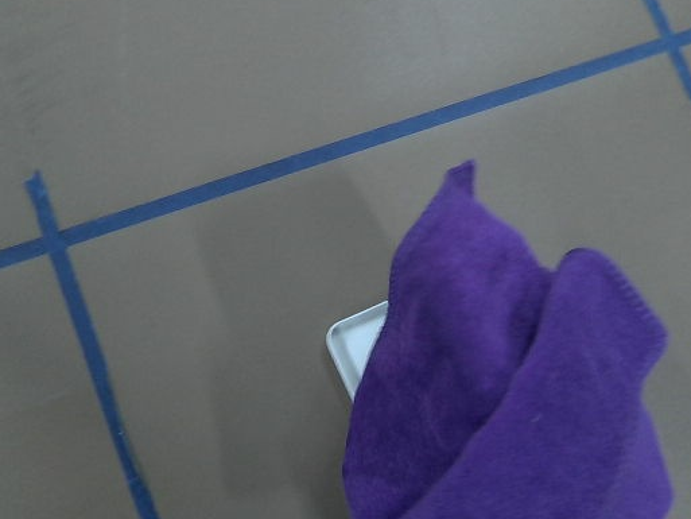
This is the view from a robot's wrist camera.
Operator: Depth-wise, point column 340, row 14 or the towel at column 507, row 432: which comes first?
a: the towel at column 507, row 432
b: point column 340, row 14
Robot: a
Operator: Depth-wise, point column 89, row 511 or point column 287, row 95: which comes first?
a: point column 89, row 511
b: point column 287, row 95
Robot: a
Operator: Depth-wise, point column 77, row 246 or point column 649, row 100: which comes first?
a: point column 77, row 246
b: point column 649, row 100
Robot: a
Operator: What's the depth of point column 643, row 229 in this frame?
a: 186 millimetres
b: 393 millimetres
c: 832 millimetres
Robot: b
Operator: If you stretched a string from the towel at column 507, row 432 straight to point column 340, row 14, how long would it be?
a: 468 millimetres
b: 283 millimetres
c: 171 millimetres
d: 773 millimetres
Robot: b
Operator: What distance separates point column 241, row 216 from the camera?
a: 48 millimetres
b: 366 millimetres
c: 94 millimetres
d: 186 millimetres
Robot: b
